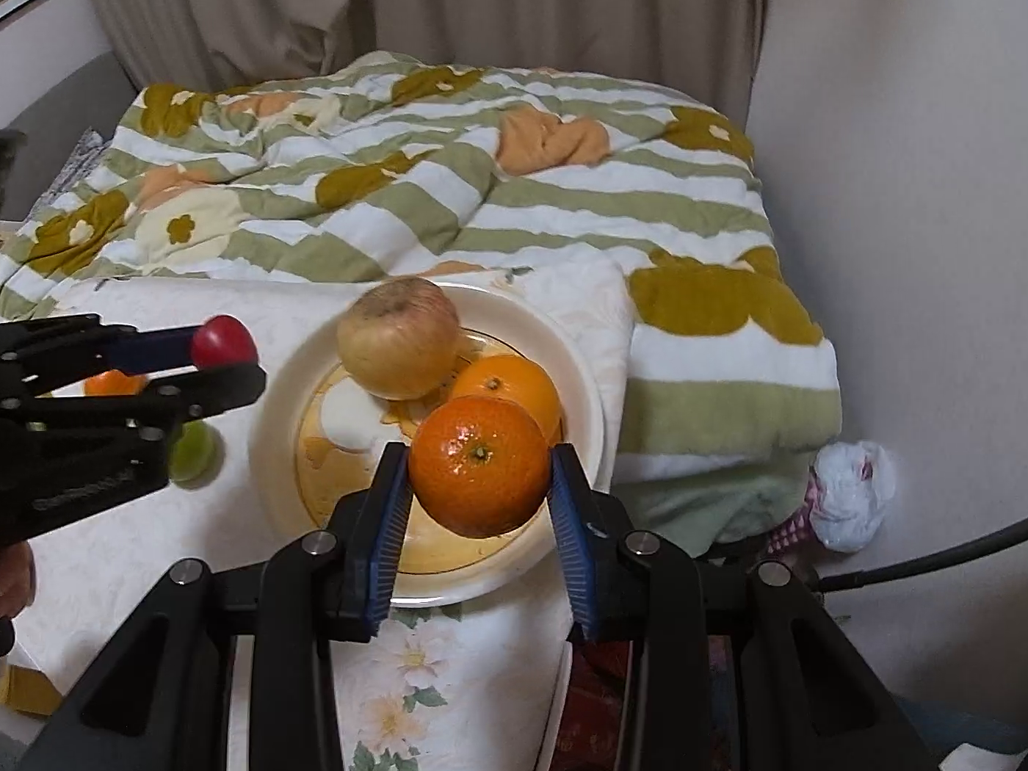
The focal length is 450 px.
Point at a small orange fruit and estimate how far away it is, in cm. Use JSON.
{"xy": [476, 454], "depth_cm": 10.1}
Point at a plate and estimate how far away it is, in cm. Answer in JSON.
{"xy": [473, 567], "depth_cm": 20.9}
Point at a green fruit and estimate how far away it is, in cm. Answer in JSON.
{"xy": [195, 447], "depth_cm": 24.5}
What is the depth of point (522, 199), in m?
0.709
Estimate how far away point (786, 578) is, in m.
0.060
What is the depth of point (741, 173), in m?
0.672
